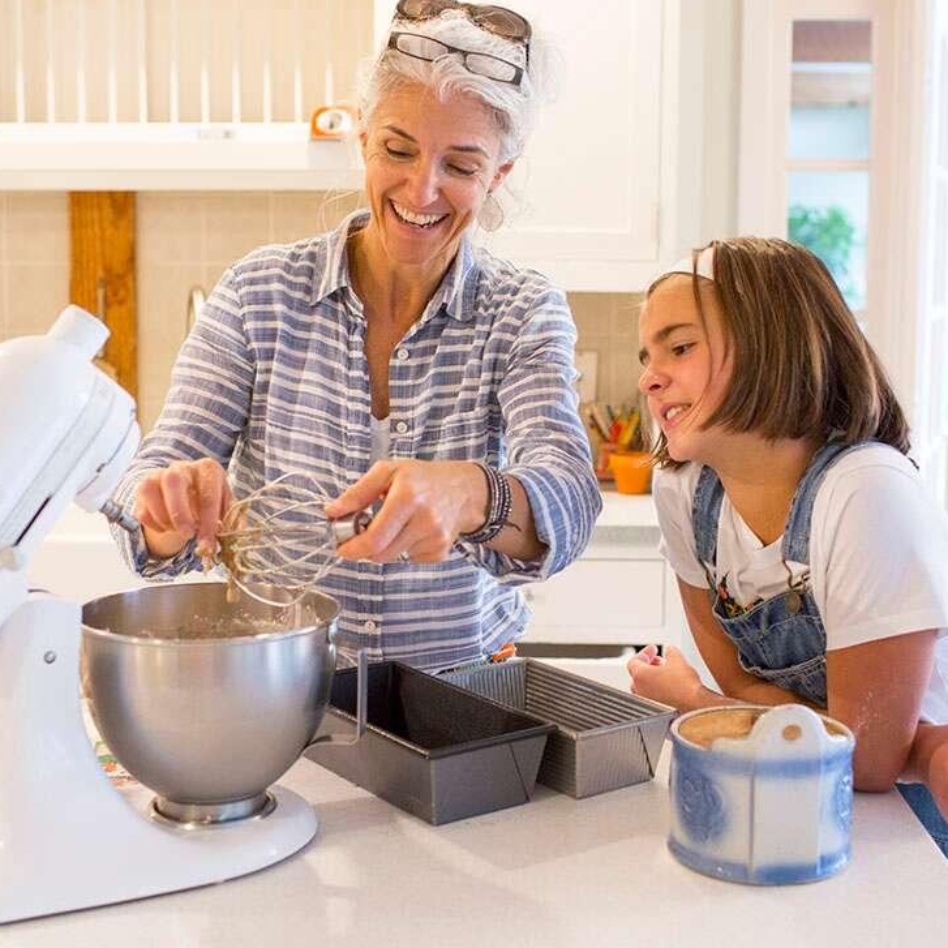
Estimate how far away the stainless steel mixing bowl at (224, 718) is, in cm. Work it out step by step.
Opposite edges: (82, 682), (333, 682)
Physical size ≈ 19.6 cm
Size in the image = 333 - 82 = 251 px
Focal length ≈ 1520 px
Depth = focal length × physical size / size in the image = 1520 × 19.6 / 251 = 118.7 cm
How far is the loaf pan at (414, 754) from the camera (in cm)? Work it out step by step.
Opposite edges: (329, 705), (533, 793)
Physical size ≈ 19.7 cm
Size in the image = √((533 - 329)² + (793 - 705)²) = 222 px
Depth = focal length × physical size / size in the image = 1520 × 19.7 / 222 = 134.9 cm
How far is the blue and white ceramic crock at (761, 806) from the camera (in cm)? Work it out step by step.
Opposite edges: (668, 795), (855, 795)
Physical size ≈ 14.5 cm
Size in the image = 855 - 668 = 187 px
Depth = focal length × physical size / size in the image = 1520 × 14.5 / 187 = 117.9 cm
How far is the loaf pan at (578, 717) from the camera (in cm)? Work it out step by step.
Opposite edges: (438, 676), (661, 756)
Physical size ≈ 22.0 cm
Size in the image = √((661 - 438)² + (756 - 676)²) = 237 px
Depth = focal length × physical size / size in the image = 1520 × 22.0 / 237 = 141.1 cm
